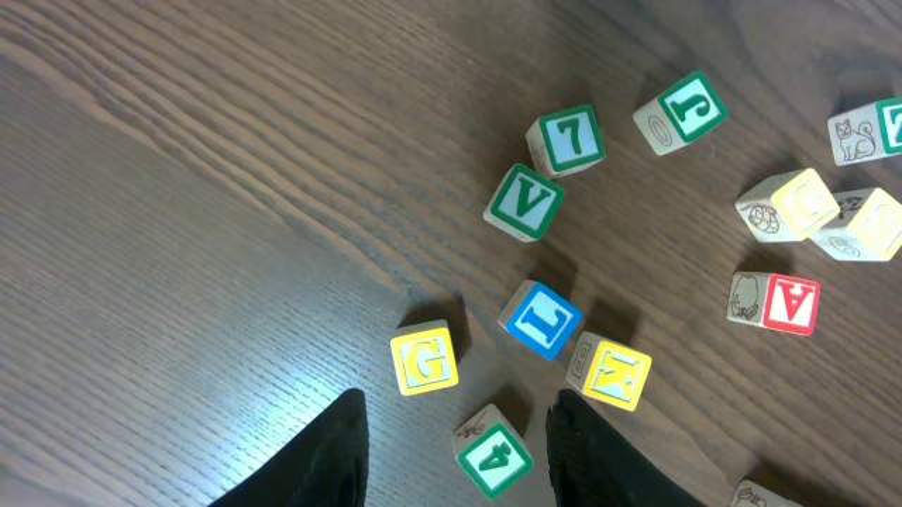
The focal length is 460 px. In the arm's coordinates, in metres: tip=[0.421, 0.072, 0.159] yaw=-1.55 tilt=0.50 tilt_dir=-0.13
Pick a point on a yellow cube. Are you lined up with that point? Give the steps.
Yellow cube: at (420, 342)
Where the gripper would land: (430, 330)
Error right in the picture: about -0.004 m
Error up in the picture: about -0.006 m
Picture right, in the arm's axes = (cos(yaw), sin(yaw)) = (cos(-1.55), sin(-1.55)) = (0.021, -1.000)
Picture up, in the arm's axes = (-sin(yaw), cos(yaw)) = (1.000, 0.021)
Move = error right * picture right + error up * picture up = -0.004 * (0.021, -1.000) + (-0.006) * (1.000, 0.021) = (-0.006, 0.004) m
Target = tip + move = (0.421, 0.072) + (-0.006, 0.004) = (0.415, 0.076) m
Length of the move = sqrt((-0.006)^2 + 0.004^2) = 0.007 m
Lined up (within 0.02 m)? 0.007 < 0.02, so yes
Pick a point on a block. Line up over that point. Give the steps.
Block: at (684, 113)
Where the gripper would land: (430, 330)
Error right in the picture: about 0.132 m
Error up in the picture: about 0.113 m
Picture right, in the arm's axes = (cos(yaw), sin(yaw)) = (cos(-1.55), sin(-1.55)) = (0.021, -1.000)
Picture up, in the arm's axes = (-sin(yaw), cos(yaw)) = (1.000, 0.021)
Move = error right * picture right + error up * picture up = 0.132 * (0.021, -1.000) + 0.113 * (1.000, 0.021) = (0.116, -0.130) m
Target = tip + move = (0.421, 0.072) + (0.116, -0.130) = (0.537, -0.058) m
Length of the move = sqrt(0.116^2 + (-0.130)^2) = 0.174 m
Already lined up (within 0.02 m)? 0.174 >= 0.02, so no
